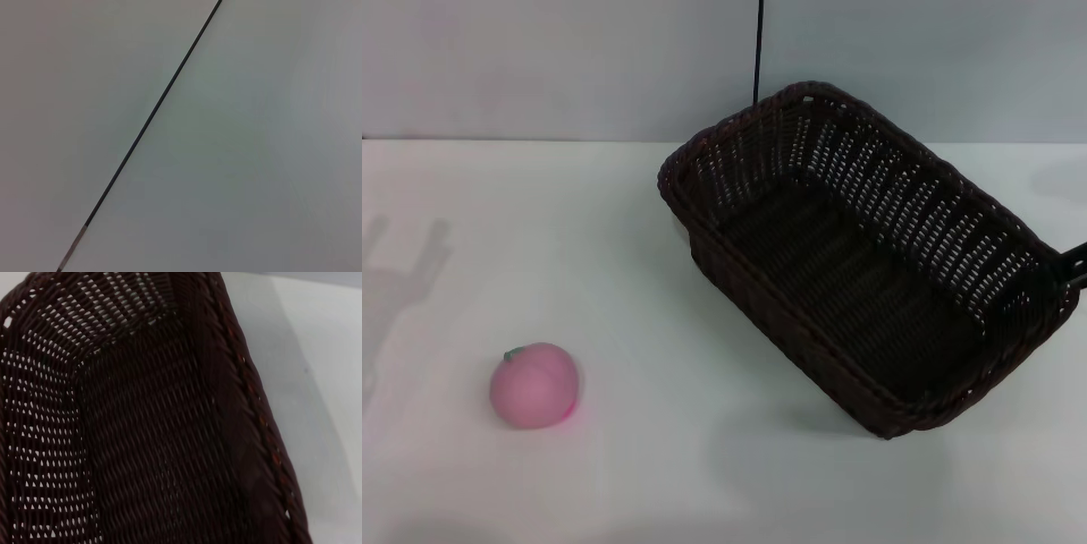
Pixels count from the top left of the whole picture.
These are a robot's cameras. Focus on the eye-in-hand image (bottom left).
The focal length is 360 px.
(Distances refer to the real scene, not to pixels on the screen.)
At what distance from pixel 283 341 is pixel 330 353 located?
4.3 cm

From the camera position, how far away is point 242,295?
37.1cm

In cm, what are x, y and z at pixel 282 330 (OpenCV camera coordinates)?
(9.5, -7.2, 34.3)

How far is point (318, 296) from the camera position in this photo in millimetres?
337

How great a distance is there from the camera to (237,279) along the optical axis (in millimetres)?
379

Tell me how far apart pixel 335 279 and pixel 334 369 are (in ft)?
0.28

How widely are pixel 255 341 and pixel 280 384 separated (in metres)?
0.05

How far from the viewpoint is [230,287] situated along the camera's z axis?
37.9 centimetres

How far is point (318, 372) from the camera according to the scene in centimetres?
31.9

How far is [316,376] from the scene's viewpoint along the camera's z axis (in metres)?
0.32

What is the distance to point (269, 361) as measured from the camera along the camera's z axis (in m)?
0.34

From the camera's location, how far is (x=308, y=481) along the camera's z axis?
0.30 metres

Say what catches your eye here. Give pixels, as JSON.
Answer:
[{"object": "basket", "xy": [152, 432]}]

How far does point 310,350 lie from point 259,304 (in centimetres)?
7.1

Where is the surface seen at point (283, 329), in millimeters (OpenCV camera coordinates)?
(96, -73, 342)
